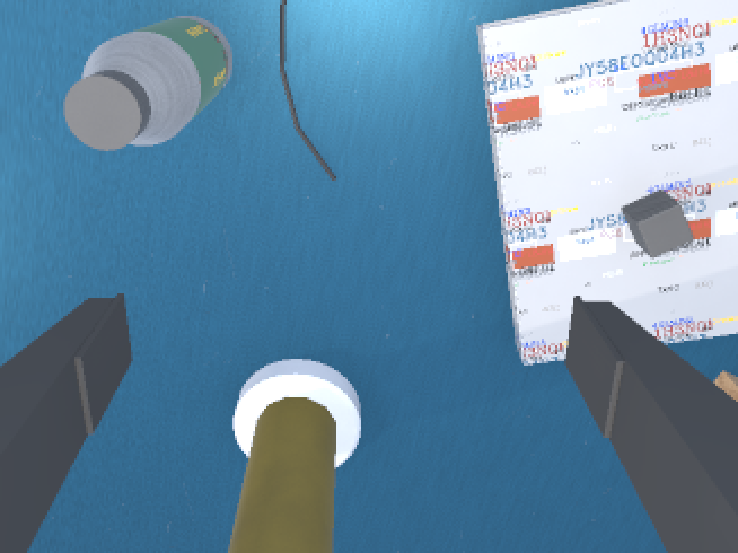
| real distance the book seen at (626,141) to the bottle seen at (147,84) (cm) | 27.0 |
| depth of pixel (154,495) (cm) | 51.7 |
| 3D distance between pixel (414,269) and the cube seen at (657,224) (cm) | 15.0 |
